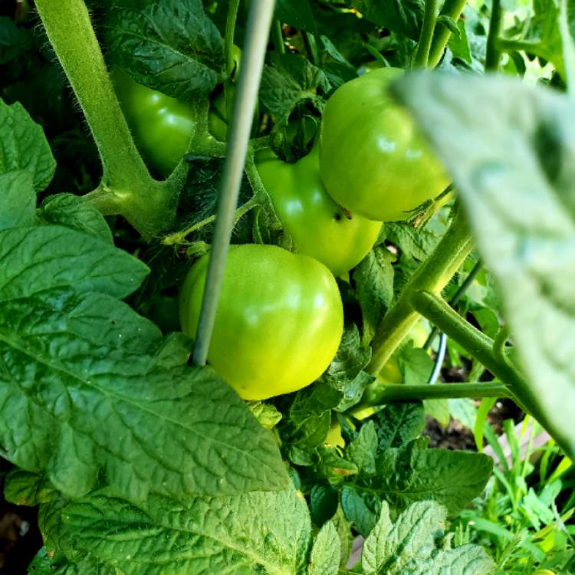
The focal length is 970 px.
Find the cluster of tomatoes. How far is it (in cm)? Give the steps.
Position in the image: (315, 218)
Edge pixels: (232, 386), (368, 73)
Size in the image = √((368 - 232)² + (386 - 73)²) = 341 px
Physical size ≈ 15.4 cm
Distance = focal length · physical size / size in the image = 970 · 15.4 / 341 = 43.8 cm
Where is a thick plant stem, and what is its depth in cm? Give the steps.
Position in the image: (420, 282)
Edge pixels: (368, 369), (466, 225)
Size in the image = √((466 - 368)² + (369 - 225)²) = 174 px
Physical size ≈ 8.9 cm
Distance = focal length · physical size / size in the image = 970 · 8.9 / 174 = 49.6 cm
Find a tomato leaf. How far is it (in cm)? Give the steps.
Position in the image: (428, 476)
Edge pixels: (358, 481), (488, 476)
Size in the image = √((488 - 358)² + (481 - 476)²) = 130 px
Physical size ≈ 7.1 cm
Distance = focal length · physical size / size in the image = 970 · 7.1 / 130 = 53.0 cm
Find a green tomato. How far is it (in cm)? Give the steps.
Position in the image: (267, 320)
Edge pixels: (197, 261), (326, 367)
Size in the image = √((326 - 197)² + (367 - 261)²) = 167 px
Physical size ≈ 7.5 cm
Distance = focal length · physical size / size in the image = 970 · 7.5 / 167 = 43.6 cm
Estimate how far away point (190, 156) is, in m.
0.495
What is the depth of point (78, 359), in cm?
37.6
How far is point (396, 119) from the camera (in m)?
0.425
